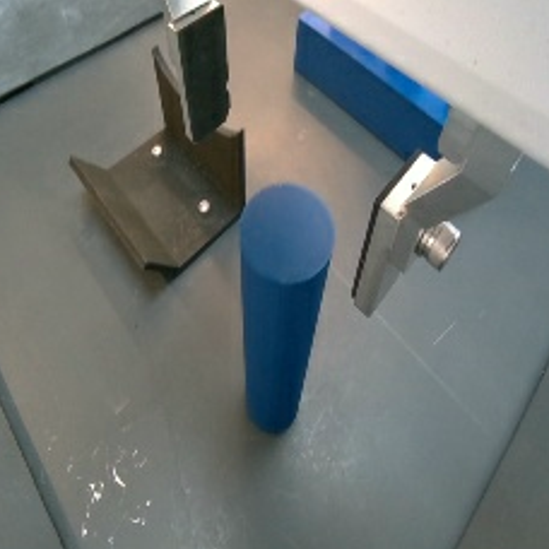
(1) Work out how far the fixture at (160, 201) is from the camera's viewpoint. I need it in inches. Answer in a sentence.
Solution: The z-distance from the camera to the fixture at (160, 201) is 13.7 in.
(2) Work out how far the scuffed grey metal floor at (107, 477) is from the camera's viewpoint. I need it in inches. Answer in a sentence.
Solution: The z-distance from the camera to the scuffed grey metal floor at (107, 477) is 9.9 in.
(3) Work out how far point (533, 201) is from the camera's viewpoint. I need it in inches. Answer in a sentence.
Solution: The z-distance from the camera to point (533, 201) is 14.9 in.
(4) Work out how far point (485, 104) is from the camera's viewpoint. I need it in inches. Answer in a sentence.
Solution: The z-distance from the camera to point (485, 104) is 2.7 in.
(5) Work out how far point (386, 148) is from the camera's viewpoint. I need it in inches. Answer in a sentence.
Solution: The z-distance from the camera to point (386, 148) is 15.8 in.
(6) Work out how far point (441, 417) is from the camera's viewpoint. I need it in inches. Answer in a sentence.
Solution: The z-distance from the camera to point (441, 417) is 11.1 in.
